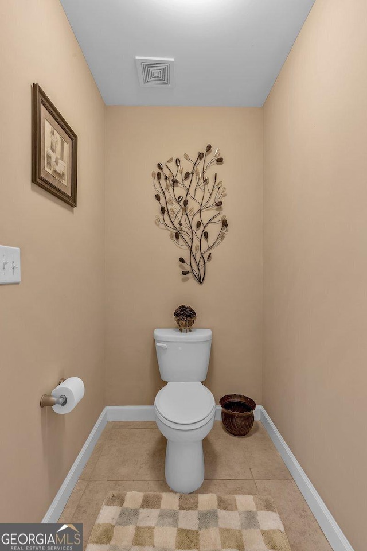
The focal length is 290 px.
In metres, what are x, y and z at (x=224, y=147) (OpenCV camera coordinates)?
(0.31, -0.97, 2.19)

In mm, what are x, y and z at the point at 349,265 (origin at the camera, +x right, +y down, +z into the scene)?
(637, -39, 1112)

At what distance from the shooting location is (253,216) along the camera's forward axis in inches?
87.1

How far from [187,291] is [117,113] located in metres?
1.43

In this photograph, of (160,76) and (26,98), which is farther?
(160,76)

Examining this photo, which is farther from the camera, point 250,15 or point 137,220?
point 137,220

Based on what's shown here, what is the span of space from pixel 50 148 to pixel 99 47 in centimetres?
84

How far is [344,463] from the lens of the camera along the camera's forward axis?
3.70 feet

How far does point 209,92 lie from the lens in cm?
202

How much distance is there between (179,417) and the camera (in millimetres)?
1463

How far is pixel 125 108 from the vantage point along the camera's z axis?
7.10 ft

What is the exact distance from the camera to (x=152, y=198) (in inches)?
85.7

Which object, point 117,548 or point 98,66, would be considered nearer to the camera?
point 117,548

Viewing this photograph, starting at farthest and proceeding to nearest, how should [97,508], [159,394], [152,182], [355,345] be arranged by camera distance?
1. [152,182]
2. [159,394]
3. [97,508]
4. [355,345]

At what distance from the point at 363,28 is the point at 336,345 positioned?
46.5 inches

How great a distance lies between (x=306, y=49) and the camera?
148 centimetres

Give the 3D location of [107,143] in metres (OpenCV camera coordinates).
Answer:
(-0.57, -0.99, 2.18)

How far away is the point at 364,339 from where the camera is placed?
1017 mm

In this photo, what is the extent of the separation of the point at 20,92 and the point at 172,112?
1365mm

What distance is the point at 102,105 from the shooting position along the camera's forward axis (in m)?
2.12

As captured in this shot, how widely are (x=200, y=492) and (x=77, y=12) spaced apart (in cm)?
248

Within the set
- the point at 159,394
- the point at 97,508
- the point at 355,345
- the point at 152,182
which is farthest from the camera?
the point at 152,182

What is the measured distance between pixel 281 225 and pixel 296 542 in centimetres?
157
